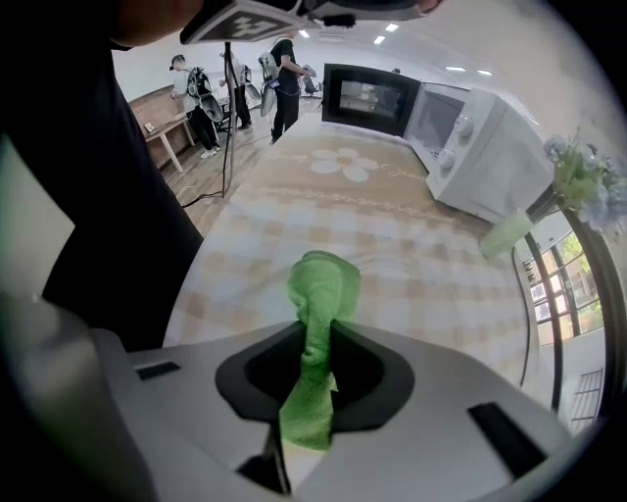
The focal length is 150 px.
Q: How far from the camera would you say the point at column 323, row 268 is? Measure in mm.
A: About 113 mm.
Q: what depth is the point at column 426, row 234 at
Measure in mm.
A: About 232 mm.
Q: Find the distance between the point at column 308, row 159 and the camera. Measure in mm.
A: About 342 mm.
Q: Is the table located at column 411, row 255 more than 500 mm from where the picture was taken? Answer yes or no.
A: No.
Q: Work out how far the point at column 198, row 150 is from the camera's viewpoint. Measure in mm.
A: About 2036 mm.
Q: Need depth of the point at column 377, row 188 from the camera. Measure in mm.
A: About 290 mm.
Q: What's the distance to the point at column 193, row 282 from the camera position? Measure in mm.
A: About 174 mm.
